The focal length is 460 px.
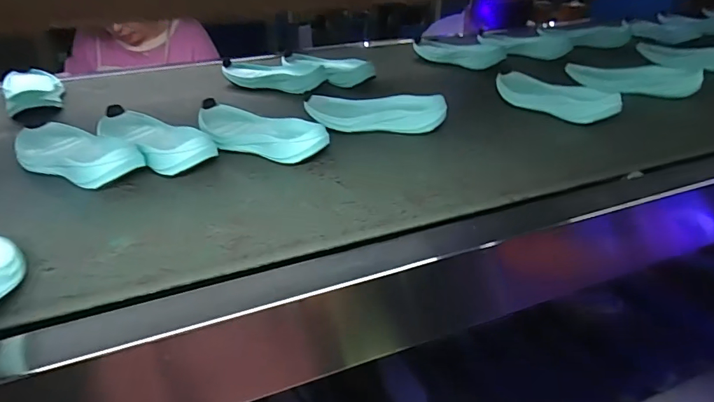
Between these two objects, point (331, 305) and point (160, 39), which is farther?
point (160, 39)

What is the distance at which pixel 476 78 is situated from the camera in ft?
2.798

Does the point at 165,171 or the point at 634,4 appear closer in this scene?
the point at 165,171

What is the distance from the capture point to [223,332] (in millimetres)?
735

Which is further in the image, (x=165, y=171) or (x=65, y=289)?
(x=165, y=171)

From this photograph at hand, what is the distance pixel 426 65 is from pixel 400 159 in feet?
1.571

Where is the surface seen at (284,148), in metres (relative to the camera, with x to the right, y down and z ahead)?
(-0.086, -0.062, 0.546)

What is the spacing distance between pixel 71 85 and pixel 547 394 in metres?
0.982

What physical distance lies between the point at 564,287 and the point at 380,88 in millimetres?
502

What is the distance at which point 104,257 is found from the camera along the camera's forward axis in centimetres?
40.2

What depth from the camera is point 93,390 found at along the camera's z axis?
621 mm

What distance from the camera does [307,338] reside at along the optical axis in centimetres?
77.8

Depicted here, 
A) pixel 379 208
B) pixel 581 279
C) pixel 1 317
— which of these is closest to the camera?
pixel 1 317

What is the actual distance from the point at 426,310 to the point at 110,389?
50.2cm

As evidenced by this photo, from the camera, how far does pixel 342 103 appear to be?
0.658 m

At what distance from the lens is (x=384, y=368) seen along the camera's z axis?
0.785m

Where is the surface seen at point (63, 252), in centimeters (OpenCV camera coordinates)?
(-25.6, 4.5, 40.5)

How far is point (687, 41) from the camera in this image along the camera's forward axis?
103.9 cm

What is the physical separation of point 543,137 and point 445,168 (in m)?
0.169

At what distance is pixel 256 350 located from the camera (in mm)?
754

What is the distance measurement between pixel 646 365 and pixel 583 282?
0.175 metres

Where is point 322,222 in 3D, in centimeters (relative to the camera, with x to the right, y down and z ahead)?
(-3.3, 2.0, 44.4)

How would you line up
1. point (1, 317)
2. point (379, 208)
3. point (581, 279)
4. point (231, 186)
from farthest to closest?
point (581, 279) → point (231, 186) → point (379, 208) → point (1, 317)
